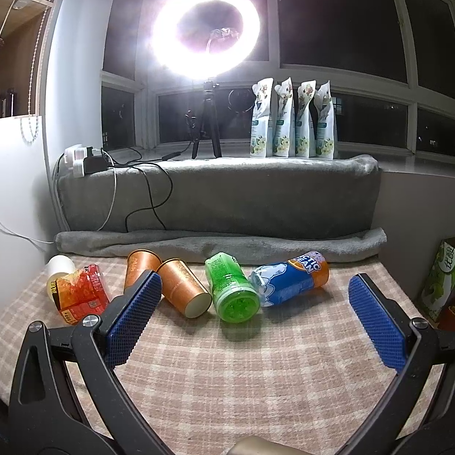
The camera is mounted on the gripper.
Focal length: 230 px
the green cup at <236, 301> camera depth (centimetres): 29.0
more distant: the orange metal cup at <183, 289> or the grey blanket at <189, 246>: grey blanket
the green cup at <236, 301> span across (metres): 0.056
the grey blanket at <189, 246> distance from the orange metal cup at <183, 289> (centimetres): 15.5
